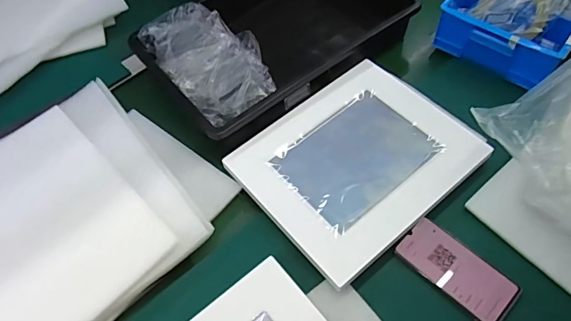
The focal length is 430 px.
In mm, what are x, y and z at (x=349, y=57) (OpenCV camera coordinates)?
(105, -170, 711)

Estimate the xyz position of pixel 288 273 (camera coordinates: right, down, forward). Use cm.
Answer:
(0.4, 14.8, 56.4)

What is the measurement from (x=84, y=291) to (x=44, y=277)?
62 mm

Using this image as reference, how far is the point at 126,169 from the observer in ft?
2.016

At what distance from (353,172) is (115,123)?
369mm

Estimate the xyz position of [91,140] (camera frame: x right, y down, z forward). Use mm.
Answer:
(-289, -30, 645)

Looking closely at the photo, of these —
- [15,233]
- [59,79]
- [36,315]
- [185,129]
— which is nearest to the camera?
[36,315]

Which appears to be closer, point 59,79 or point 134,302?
point 134,302

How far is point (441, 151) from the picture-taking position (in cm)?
61.0

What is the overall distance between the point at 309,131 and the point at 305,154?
42mm

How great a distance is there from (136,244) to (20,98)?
15.56 inches

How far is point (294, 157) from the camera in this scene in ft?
2.097

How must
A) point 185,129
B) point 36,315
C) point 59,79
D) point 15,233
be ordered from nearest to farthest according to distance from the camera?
point 36,315
point 15,233
point 185,129
point 59,79

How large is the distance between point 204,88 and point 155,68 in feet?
0.398

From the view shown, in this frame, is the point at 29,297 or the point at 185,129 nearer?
the point at 29,297

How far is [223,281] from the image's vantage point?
22.57 inches

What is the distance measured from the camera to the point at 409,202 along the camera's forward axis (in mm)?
571

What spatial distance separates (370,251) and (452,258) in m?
0.110

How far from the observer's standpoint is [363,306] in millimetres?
526

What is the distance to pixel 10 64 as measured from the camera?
2.563 ft

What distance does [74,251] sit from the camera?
22.01 inches

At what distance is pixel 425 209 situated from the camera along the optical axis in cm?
56.7
